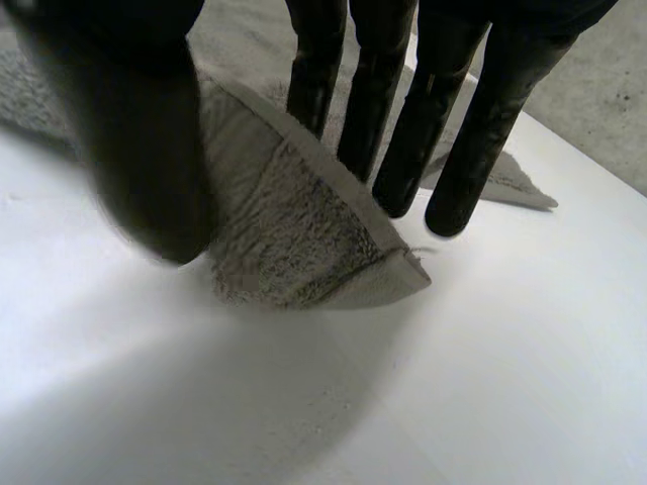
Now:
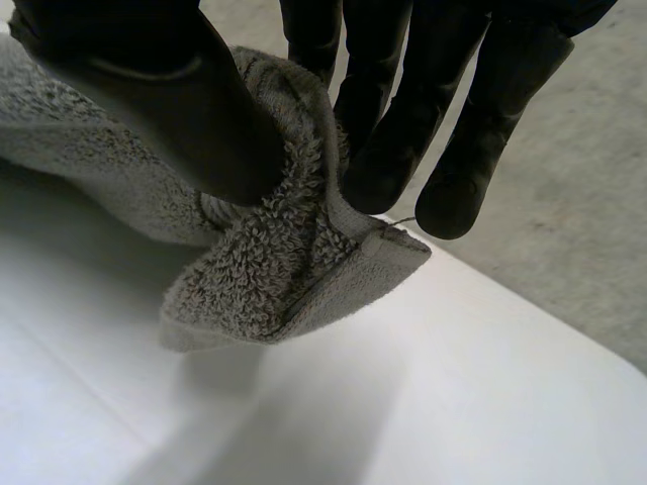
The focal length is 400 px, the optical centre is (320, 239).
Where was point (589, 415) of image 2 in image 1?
out of view
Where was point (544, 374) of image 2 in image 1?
out of view
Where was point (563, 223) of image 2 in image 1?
out of view
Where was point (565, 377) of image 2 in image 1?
out of view
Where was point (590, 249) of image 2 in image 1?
out of view
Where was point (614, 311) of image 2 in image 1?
out of view
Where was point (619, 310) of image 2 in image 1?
out of view
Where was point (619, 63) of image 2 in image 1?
out of view
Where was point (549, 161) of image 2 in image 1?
out of view
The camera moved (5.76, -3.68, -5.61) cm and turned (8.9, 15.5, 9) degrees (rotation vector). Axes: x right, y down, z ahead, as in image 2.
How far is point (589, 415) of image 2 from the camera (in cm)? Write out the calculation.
In image 1: out of view, so can't triangulate
Depth by eye ≈ 39.6 cm
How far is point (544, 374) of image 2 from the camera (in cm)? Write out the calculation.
In image 1: out of view, so can't triangulate
Depth by eye ≈ 43.1 cm
